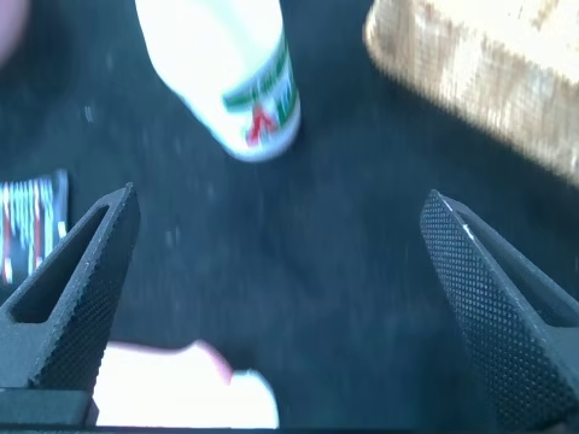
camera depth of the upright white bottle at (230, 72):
5 inches
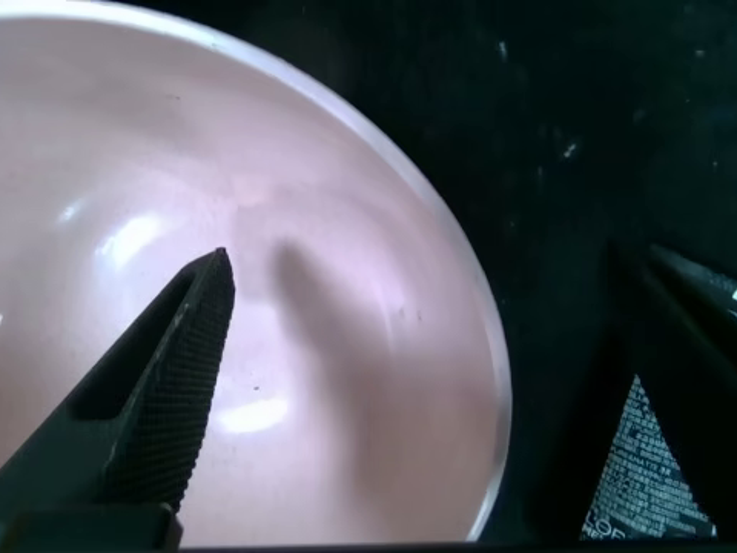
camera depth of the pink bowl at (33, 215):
5 inches
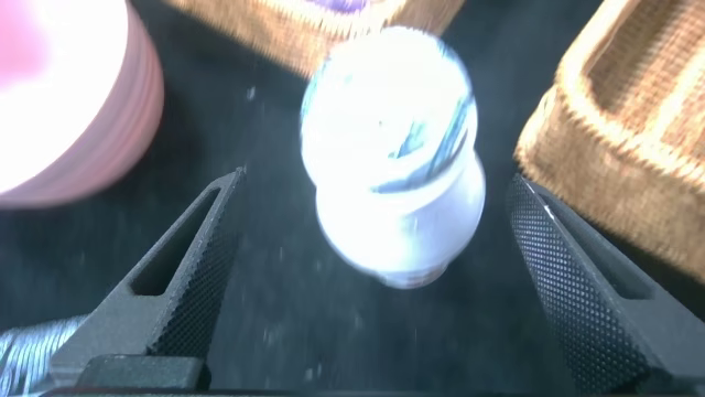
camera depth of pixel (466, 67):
8 inches
